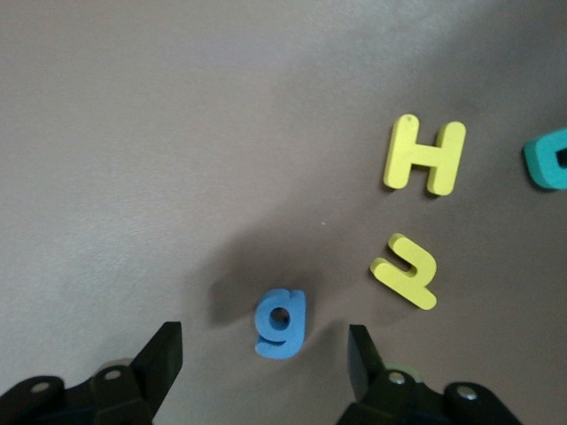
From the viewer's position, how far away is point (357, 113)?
151 millimetres

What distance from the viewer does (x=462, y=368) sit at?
17.1 cm

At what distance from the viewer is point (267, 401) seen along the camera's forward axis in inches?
6.94

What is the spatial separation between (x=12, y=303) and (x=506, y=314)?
0.799 feet

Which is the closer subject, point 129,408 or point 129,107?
point 129,408

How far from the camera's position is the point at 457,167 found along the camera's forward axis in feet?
0.507

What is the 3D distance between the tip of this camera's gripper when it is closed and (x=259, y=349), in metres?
0.003

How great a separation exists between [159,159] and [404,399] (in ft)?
0.439

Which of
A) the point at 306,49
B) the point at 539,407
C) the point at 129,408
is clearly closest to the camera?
the point at 129,408

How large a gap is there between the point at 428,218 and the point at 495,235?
3.3 centimetres

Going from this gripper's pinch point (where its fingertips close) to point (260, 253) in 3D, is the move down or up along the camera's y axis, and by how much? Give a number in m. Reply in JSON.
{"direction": "up", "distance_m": 0.045}

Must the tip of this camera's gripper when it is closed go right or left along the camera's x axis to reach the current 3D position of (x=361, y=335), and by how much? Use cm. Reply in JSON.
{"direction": "right", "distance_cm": 4.2}

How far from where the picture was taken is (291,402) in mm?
176

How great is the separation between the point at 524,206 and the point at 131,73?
0.614ft

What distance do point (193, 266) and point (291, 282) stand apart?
0.156 feet

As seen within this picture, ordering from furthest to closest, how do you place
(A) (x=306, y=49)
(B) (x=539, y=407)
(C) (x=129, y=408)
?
(B) (x=539, y=407), (A) (x=306, y=49), (C) (x=129, y=408)

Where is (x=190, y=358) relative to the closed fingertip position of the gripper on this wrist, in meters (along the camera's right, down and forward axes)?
(-0.038, 0.010, 0.009)

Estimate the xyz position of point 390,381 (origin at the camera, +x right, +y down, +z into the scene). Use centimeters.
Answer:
(3.3, 5.2, 10.8)

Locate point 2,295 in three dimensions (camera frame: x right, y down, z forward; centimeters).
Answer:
(-14.1, 3.9, 16.9)

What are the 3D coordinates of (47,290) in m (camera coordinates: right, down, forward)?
(-0.118, 0.037, 0.168)

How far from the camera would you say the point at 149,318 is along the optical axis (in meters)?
0.169

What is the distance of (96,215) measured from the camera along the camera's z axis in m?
0.161

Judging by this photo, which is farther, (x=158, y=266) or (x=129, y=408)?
(x=158, y=266)

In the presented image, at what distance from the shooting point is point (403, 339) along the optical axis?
169 millimetres

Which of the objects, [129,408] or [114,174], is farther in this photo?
[114,174]

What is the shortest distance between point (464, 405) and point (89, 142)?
6.88 inches

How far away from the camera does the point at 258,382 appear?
175mm
